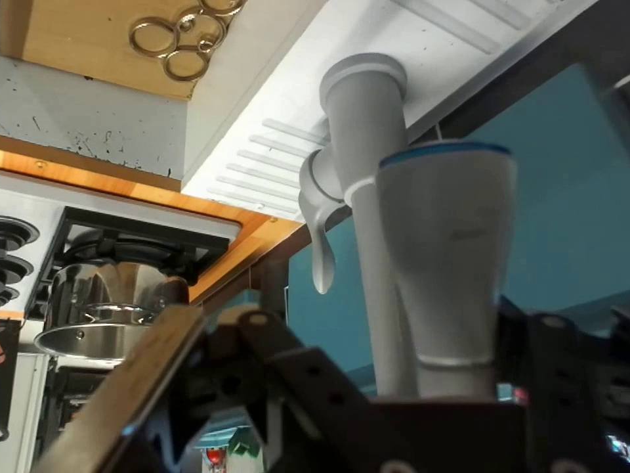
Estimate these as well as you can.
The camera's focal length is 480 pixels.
distance camera to the tap seen at (367, 121)	0.260 m.
depth margin pixel (25, 33) over pixel (528, 286)	0.136 m.
straight-line distance the tap seen at (367, 121) to pixel (562, 221)	0.108 m.
depth order pixel (191, 321) vs pixel (569, 385) - farther	Pixel (191, 321).
